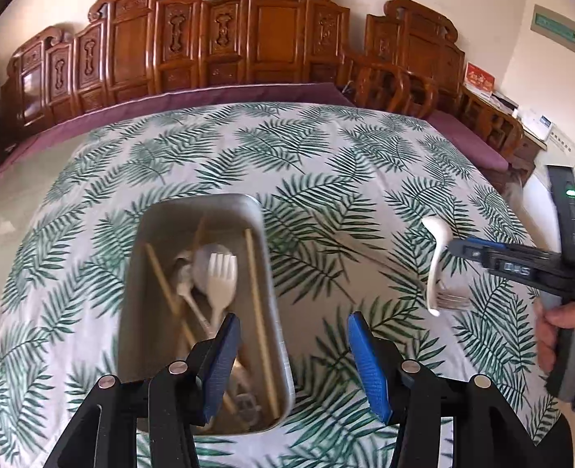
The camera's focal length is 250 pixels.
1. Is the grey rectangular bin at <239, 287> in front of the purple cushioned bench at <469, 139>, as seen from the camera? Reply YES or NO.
YES
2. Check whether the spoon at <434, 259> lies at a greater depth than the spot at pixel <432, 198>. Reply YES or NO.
NO
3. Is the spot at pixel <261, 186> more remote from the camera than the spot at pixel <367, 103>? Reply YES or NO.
NO
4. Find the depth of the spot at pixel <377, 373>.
Around 7.5 cm.
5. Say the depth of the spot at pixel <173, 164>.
I'd estimate 36.4 cm.
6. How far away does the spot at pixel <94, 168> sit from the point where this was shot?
It's about 35.9 cm away.
